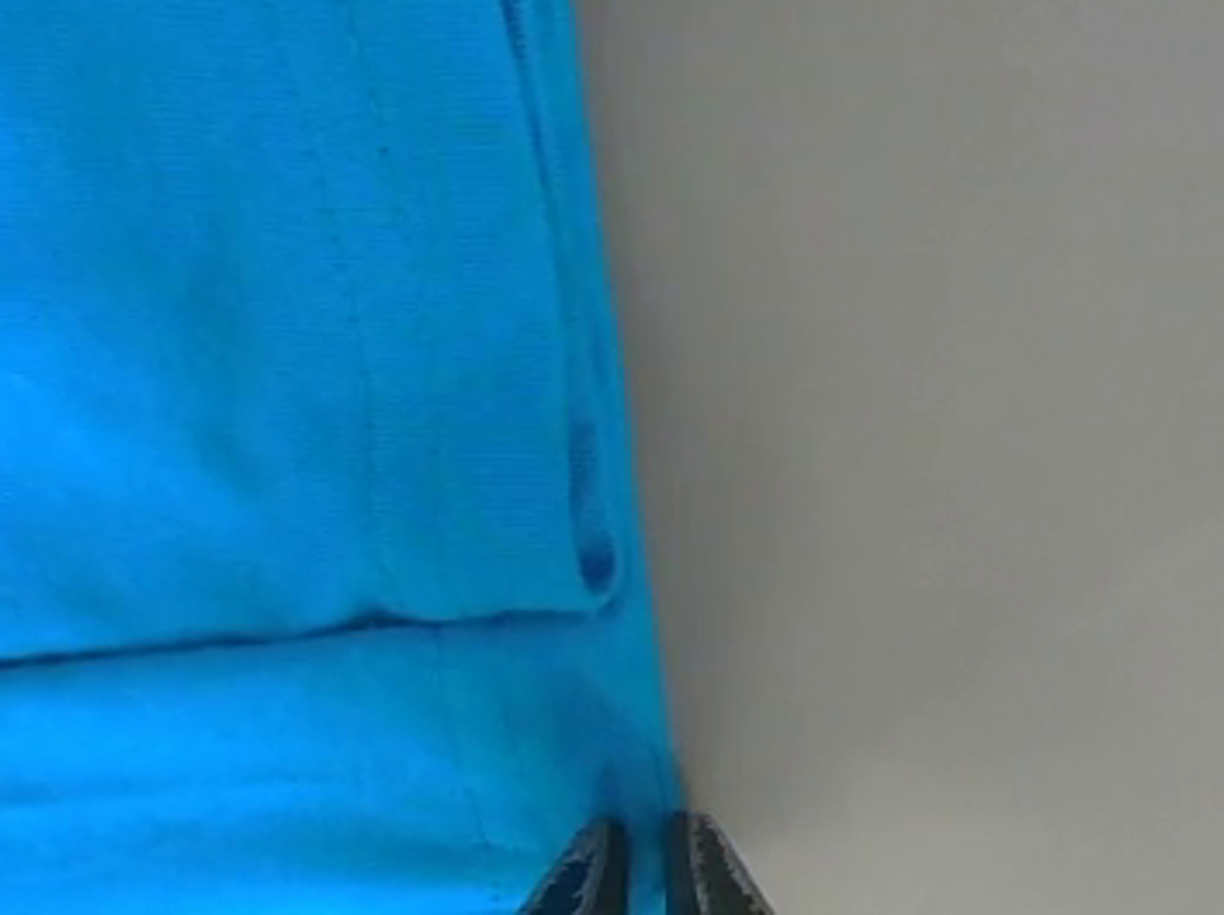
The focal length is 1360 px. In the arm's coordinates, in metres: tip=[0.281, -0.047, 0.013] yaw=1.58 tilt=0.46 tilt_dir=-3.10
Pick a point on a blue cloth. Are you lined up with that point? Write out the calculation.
Blue cloth: pixel (112, 646)
Spot straight below the gripper: (646, 825)
Error right in the picture ≈ -0.056 m
Error up in the picture ≈ 0.021 m
Picture right, in the arm's axes = (cos(yaw), sin(yaw)) = (cos(1.58), sin(1.58)) = (-0.009, 1.000)
Picture up, in the arm's axes = (-sin(yaw), cos(yaw)) = (-1.000, -0.009)
Move = error right × picture right + error up × picture up = -0.056 × (-0.009, 1.000) + 0.021 × (-1.000, -0.009) = (-0.020, -0.056) m
New position = tip + move = (0.281, -0.047) + (-0.020, -0.056) = (0.261, -0.103) m
Length of the move = √((-0.020)² + (-0.056)²) = 0.059 m
Lined up (within 0.02 m)? 0.059 ≥ 0.02, so no
